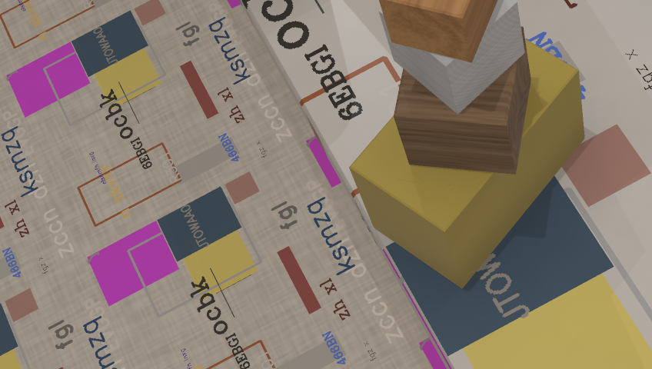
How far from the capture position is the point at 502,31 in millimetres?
634

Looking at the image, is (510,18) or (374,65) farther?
(374,65)

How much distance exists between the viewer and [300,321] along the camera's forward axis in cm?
144.4

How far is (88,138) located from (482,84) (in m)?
0.99

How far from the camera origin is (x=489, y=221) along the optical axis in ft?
2.39

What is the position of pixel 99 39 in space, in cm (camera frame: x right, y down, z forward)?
(-25.1, -16.1, 164.0)

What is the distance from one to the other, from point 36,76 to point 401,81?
1031 millimetres

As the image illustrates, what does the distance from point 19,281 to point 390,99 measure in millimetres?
811

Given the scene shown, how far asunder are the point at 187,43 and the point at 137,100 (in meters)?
0.08

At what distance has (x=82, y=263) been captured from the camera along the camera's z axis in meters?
1.52

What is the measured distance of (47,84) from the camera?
5.337 ft

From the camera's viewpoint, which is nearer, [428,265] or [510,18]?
[510,18]

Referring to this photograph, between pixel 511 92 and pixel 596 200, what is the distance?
0.419ft

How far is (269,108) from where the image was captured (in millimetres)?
1557

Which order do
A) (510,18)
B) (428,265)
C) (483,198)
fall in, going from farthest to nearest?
(428,265), (483,198), (510,18)

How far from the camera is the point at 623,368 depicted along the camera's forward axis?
2.356 feet

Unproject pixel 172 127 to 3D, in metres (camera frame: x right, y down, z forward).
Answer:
(-0.163, -0.061, 1.571)

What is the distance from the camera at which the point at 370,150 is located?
0.71m

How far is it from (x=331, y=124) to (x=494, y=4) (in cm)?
20.3

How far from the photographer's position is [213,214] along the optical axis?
1515mm

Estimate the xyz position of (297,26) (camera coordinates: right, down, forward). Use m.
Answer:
(-0.016, -0.090, 0.843)

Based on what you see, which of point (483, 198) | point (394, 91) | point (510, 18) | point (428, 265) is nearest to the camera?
point (510, 18)
